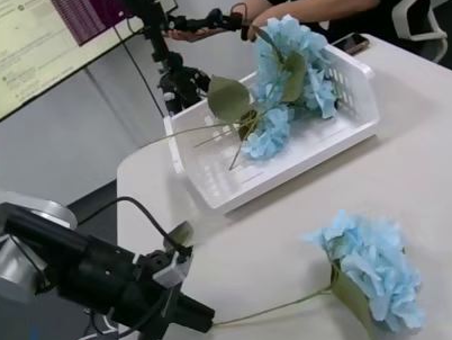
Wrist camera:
- Is the big leaf at pixel (226,99) too wide for fingers limited to a 4.7 cm opening?
- yes
- which way does the big leaf at pixel (226,99) move in the image to get to the bloom at pixel (378,259), up or down?
- down
- Which way, up or down in the image, would the stem at pixel (325,292) have to slide to end up at the big leaf at pixel (226,99)?
- up
